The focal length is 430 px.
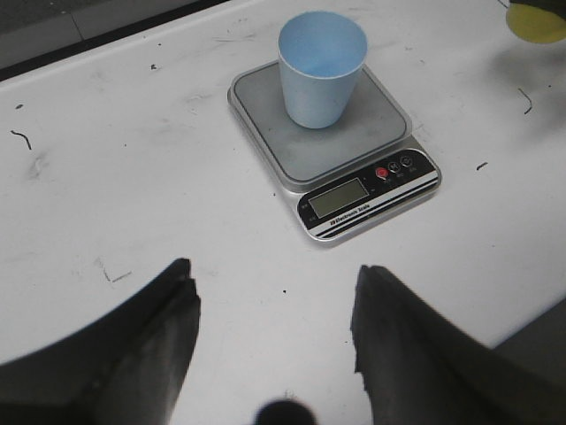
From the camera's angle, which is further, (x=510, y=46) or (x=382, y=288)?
(x=510, y=46)

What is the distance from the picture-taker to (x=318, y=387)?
1.120ft

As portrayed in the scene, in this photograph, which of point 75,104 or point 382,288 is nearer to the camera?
point 382,288

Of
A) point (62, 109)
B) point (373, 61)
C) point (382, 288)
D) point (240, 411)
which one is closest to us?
point (382, 288)

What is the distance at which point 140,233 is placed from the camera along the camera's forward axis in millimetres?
402

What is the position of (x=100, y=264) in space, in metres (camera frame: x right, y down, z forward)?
(-0.163, 0.063, 0.387)

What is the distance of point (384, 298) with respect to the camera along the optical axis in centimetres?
10.3

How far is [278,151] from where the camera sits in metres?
0.404

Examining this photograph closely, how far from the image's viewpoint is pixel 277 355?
352 mm

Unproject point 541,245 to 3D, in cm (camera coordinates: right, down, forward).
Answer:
(23.8, 4.9, 40.4)

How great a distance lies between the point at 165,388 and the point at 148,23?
0.524m

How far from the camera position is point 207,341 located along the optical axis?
0.357 metres

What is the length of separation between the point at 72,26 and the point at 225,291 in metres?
0.348

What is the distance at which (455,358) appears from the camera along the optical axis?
0.075m

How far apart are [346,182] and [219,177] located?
0.125 m

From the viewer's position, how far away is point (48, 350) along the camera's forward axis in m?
0.074

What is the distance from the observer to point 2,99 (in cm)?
47.5

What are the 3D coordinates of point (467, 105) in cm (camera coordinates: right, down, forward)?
(20.3, -9.6, 48.3)

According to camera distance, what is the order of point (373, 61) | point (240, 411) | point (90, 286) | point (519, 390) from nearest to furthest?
point (519, 390)
point (240, 411)
point (90, 286)
point (373, 61)

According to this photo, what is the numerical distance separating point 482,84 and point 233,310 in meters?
0.372

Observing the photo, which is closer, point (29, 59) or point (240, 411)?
point (240, 411)

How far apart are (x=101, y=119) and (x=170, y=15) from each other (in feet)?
0.555

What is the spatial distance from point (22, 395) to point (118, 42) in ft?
1.734
